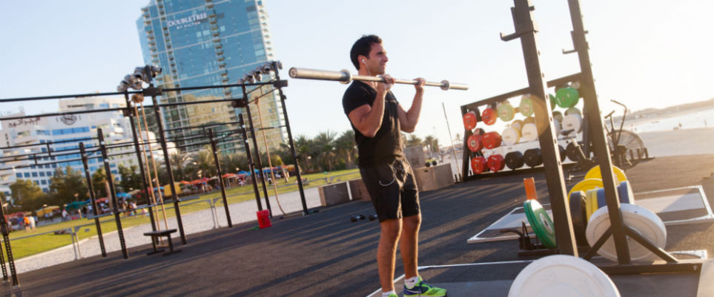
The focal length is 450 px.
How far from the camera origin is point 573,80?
8.54 meters

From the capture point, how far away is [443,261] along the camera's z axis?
11.3ft

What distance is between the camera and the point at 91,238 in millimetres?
15539

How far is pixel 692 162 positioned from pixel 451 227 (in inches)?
198

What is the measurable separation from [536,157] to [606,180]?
8.28 meters

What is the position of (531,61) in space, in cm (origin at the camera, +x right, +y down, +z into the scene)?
(76, -38, 196)

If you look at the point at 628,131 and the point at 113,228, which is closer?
the point at 628,131

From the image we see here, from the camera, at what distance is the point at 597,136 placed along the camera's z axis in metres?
2.43

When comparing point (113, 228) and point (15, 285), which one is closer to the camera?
point (15, 285)

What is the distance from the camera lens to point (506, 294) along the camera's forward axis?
2.37m

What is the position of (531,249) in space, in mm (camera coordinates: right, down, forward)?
(1243, 719, 3189)

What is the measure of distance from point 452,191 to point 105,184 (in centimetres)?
3508

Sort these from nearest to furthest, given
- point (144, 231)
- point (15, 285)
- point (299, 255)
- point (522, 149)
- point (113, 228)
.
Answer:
point (299, 255) → point (15, 285) → point (522, 149) → point (144, 231) → point (113, 228)

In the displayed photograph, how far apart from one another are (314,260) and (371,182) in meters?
2.35

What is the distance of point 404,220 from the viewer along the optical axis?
8.14 ft

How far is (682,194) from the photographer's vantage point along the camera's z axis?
4598 mm

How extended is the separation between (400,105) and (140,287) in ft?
11.9

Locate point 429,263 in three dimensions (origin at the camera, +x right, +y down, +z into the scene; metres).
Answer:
(0.56, 0.89, 3.47)

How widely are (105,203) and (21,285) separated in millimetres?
38449

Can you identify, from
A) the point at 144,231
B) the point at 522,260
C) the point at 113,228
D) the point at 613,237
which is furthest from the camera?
the point at 113,228

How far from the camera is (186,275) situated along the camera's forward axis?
494 cm

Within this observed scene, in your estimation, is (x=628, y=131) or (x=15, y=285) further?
(x=628, y=131)

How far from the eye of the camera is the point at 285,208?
15438 mm
